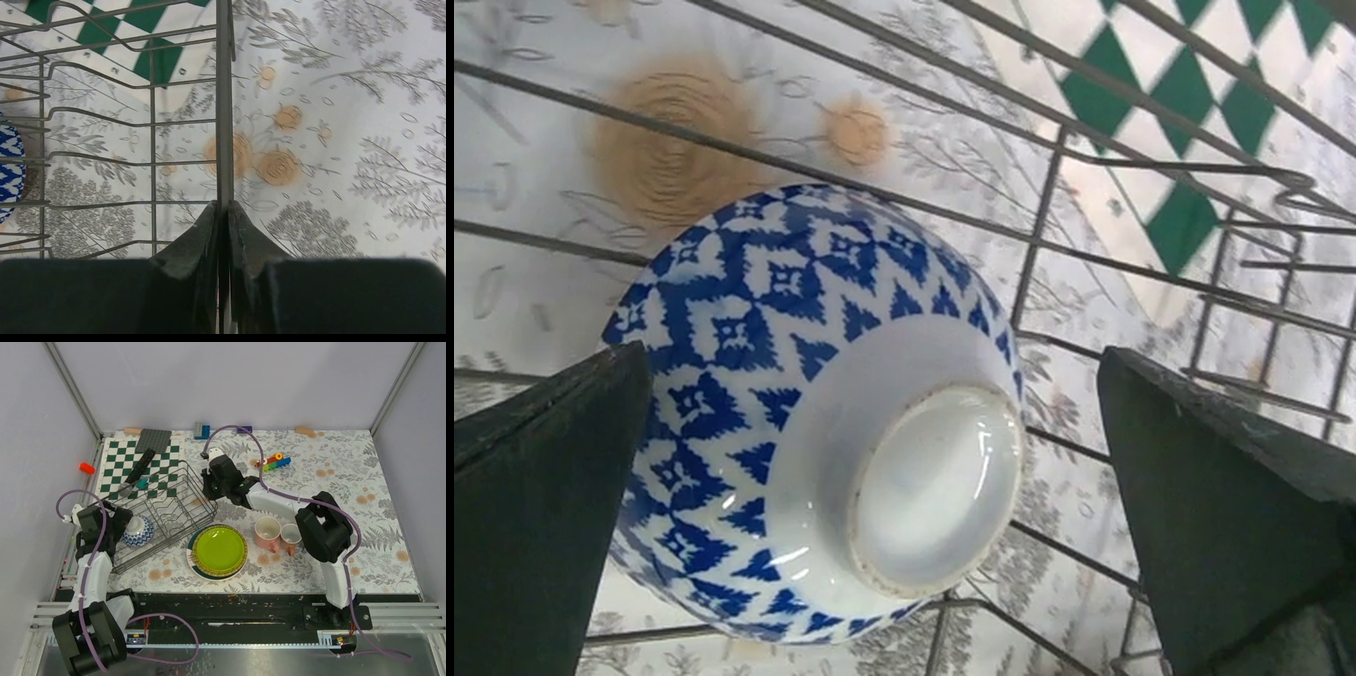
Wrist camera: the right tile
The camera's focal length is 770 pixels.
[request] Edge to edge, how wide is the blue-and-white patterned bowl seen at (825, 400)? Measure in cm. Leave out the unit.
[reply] 7
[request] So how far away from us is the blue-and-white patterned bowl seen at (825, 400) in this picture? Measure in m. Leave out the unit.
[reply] 0.14
